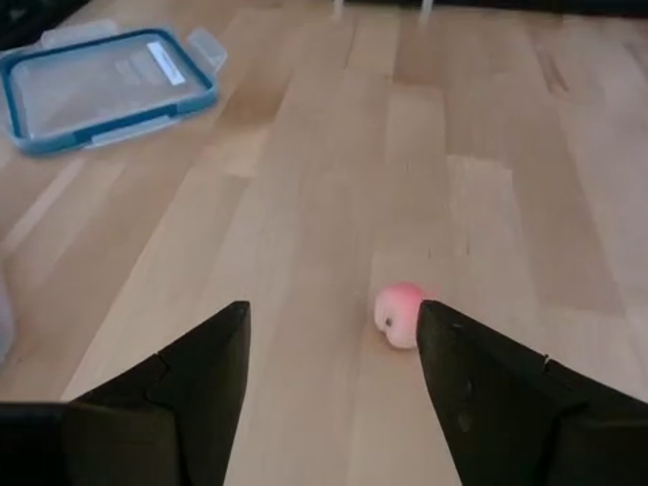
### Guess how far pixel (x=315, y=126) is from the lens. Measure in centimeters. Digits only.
36.2

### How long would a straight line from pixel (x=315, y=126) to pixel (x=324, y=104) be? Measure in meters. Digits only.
0.035

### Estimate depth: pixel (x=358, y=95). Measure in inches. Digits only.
15.7

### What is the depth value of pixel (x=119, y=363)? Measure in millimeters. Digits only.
212

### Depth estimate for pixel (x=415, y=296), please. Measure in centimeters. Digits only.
22.3

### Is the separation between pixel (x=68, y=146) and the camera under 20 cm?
no

